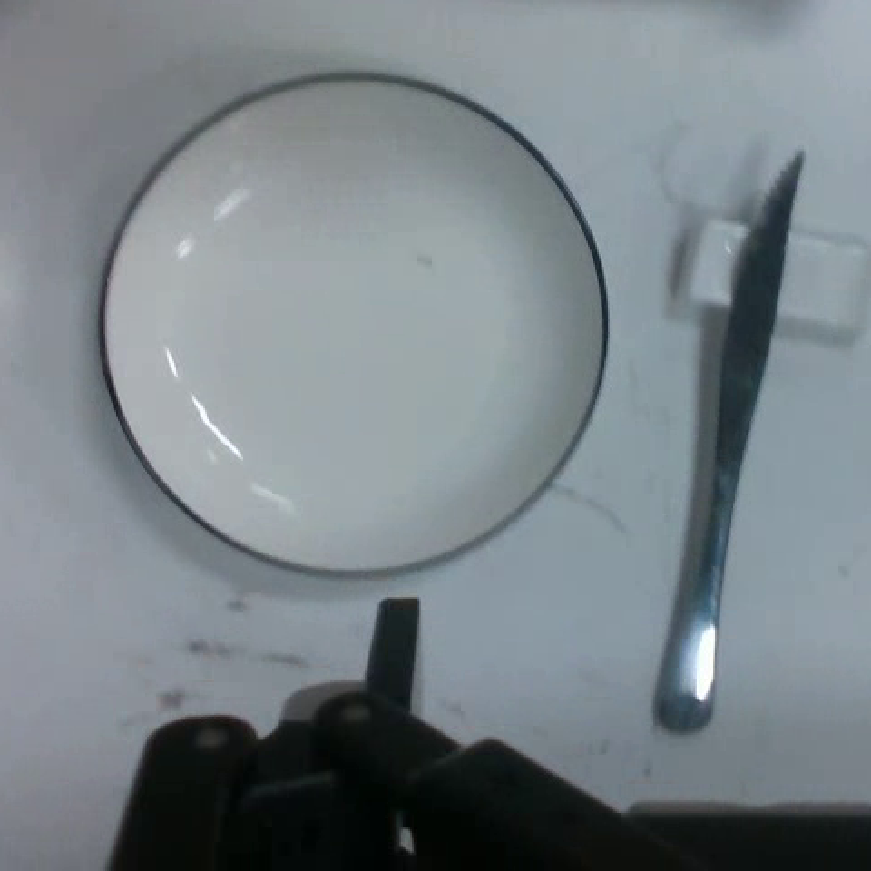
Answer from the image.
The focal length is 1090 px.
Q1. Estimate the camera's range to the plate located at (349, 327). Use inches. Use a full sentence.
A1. Relative to the camera, the plate located at (349, 327) sits at a depth of 16.3 in.

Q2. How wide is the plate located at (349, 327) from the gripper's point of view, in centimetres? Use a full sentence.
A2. The physical width of the plate located at (349, 327) comes out to 18.3 cm.

